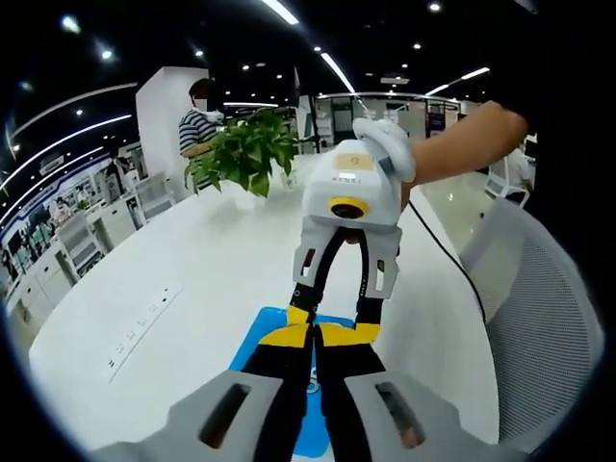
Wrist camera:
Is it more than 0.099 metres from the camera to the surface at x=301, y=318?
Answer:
Yes
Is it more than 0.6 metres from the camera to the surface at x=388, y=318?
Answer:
No
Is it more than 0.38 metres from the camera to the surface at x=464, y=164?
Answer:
No
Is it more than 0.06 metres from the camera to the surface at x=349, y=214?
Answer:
Yes
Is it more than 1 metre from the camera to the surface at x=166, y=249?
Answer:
No
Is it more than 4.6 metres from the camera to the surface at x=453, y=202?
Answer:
No
